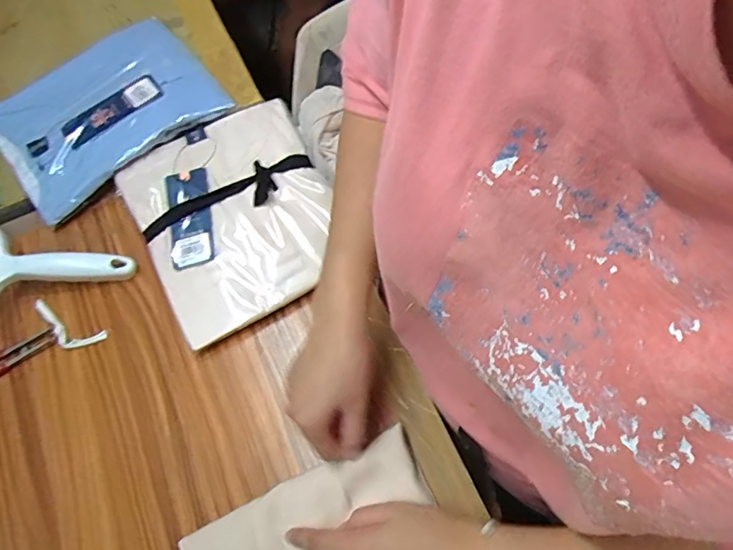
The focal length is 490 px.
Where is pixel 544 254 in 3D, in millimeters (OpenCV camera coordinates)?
(76, -9, 202)

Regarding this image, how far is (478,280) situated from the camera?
0.752ft

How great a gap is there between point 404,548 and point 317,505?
0.292 ft

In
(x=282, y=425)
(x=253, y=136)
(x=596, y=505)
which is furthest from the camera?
(x=253, y=136)

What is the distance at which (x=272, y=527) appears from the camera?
411 mm

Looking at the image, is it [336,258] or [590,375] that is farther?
[336,258]

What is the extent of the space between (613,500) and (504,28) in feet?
0.640

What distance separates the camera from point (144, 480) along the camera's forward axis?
0.468m

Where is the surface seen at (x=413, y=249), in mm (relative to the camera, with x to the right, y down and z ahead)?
(24, -13, 245)

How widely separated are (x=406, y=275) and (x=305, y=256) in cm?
27.8

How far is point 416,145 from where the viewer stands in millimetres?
224

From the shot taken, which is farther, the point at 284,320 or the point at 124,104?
the point at 124,104

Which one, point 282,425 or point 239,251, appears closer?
point 282,425

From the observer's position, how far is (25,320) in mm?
547

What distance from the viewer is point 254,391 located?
492mm

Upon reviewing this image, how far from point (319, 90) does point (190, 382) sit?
60.0 cm

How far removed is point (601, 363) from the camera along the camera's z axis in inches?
7.33

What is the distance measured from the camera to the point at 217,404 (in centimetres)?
49.5

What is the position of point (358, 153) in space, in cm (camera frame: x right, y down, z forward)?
(-0.6, -9.9, 40.1)

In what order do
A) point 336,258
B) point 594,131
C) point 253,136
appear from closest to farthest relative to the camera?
point 594,131 → point 336,258 → point 253,136

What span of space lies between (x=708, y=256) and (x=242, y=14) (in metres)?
1.744

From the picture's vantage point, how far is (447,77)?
0.201 metres

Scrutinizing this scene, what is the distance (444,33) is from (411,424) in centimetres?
35.4
